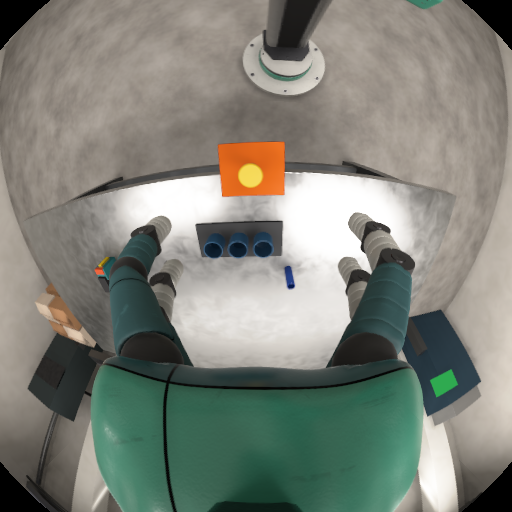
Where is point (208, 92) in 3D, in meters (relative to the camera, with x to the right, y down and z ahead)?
(-0.285, -0.982, 0.879)

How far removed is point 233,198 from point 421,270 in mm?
713

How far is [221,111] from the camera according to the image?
0.95 meters

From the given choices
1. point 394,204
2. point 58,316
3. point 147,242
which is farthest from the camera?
point 58,316

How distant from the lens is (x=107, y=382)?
0.085ft

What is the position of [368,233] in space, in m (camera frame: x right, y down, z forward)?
(0.063, -0.013, 0.098)

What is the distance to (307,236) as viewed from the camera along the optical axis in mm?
503

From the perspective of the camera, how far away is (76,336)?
1.54m

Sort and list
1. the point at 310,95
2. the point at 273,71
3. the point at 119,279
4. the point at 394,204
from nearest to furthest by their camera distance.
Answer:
the point at 119,279 → the point at 394,204 → the point at 273,71 → the point at 310,95

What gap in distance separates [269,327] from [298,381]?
0.73 m

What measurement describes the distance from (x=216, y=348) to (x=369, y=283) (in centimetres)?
88.6

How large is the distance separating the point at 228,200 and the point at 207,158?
2.820 feet

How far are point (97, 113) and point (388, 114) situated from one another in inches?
81.39

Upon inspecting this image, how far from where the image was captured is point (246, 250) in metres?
0.48

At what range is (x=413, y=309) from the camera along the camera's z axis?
194.1cm

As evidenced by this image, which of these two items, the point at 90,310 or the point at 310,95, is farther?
the point at 310,95

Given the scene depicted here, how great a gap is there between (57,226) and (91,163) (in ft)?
3.32

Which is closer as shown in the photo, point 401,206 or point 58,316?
point 401,206

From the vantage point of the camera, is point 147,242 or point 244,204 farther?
point 244,204

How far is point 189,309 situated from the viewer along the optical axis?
0.67m

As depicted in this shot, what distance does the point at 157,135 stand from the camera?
101.5 centimetres

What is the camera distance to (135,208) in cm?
46.0

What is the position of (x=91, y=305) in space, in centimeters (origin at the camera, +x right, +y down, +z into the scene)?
(-80.9, 24.4, 71.6)
